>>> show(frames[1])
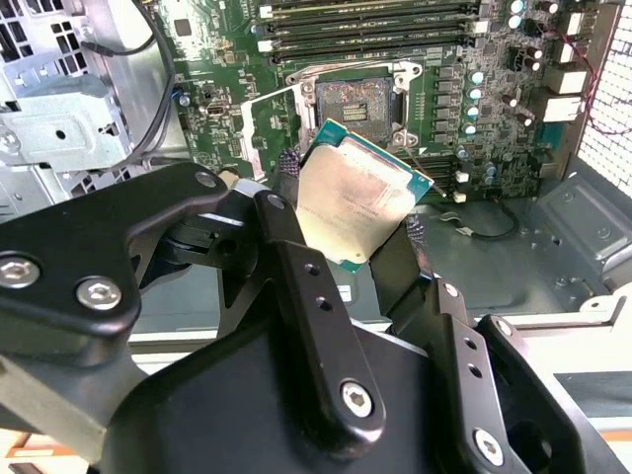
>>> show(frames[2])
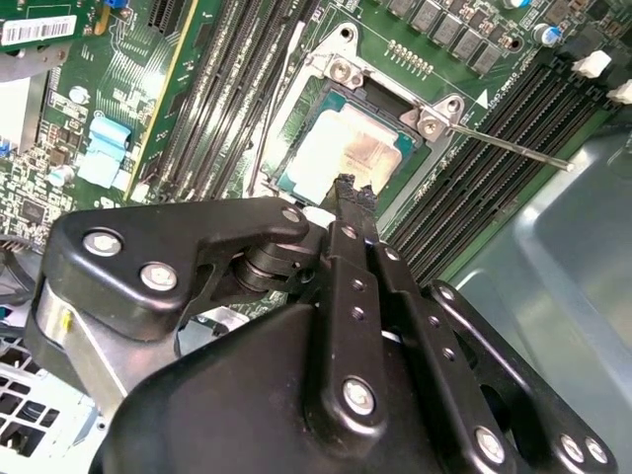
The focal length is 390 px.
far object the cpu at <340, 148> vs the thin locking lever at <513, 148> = the cpu
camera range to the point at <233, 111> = 17.6 cm
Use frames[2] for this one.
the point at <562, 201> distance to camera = 18.3 cm
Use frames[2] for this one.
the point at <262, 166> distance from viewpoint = 19.0 cm
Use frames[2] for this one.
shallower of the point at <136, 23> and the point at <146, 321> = the point at <146, 321>
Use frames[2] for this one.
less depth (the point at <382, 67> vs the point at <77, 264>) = the point at <77, 264>
